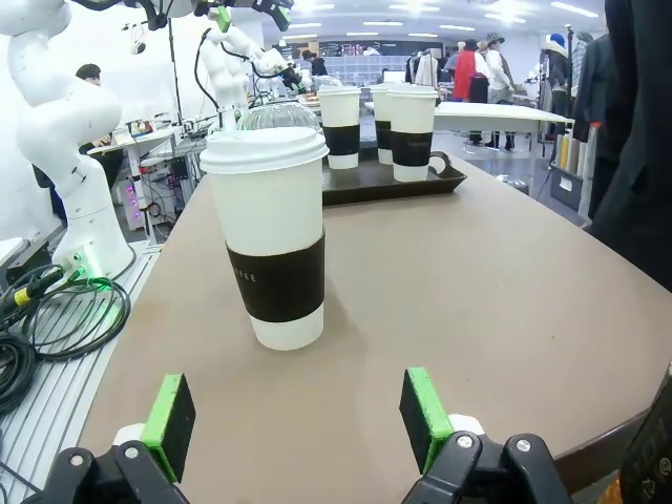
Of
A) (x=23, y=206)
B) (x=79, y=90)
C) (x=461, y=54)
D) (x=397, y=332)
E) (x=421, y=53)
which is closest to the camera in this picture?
(x=397, y=332)

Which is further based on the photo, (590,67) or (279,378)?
(590,67)

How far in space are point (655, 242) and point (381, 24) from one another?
6.225m

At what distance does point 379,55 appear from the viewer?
5.627 metres

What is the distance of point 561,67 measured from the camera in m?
3.324

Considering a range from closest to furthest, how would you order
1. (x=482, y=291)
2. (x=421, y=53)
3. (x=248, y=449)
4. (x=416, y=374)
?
(x=416, y=374), (x=248, y=449), (x=482, y=291), (x=421, y=53)

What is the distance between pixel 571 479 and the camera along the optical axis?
159mm

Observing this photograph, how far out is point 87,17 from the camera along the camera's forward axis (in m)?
2.019

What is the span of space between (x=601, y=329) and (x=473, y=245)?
0.198 meters

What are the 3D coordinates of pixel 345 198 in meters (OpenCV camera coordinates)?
(0.015, -0.099, 0.590)

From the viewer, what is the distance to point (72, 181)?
1.947 ft

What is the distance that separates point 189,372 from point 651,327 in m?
0.426

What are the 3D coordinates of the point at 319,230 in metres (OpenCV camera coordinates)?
(-0.012, -0.023, 0.274)

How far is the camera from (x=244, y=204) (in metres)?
0.235

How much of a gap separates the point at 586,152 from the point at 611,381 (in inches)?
118.54

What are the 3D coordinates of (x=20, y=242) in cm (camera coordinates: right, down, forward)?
(-90.1, -5.9, 81.6)

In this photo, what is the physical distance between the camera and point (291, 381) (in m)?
0.272

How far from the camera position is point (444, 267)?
16.06 inches

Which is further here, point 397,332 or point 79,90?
point 79,90

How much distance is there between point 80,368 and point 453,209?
2.066 ft

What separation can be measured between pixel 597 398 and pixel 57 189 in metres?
0.866

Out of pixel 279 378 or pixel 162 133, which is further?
pixel 162 133

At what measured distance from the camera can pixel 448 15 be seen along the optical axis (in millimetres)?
5059
